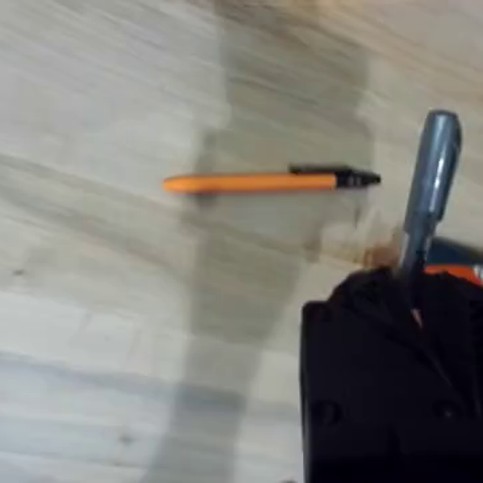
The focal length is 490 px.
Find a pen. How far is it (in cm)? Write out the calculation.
Position in the image: (307, 179)
Edge pixels: (162, 182), (378, 175)
Apparent size = √((378 − 162)² + (182 − 175)²) = 216 px
Real size ≈ 14.6 cm
Depth = focal length × real size ÷ apparent size = 490 × 14.6 ÷ 216 = 33.1 cm
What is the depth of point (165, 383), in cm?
37.9
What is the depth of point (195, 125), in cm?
30.5
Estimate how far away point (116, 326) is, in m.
0.349
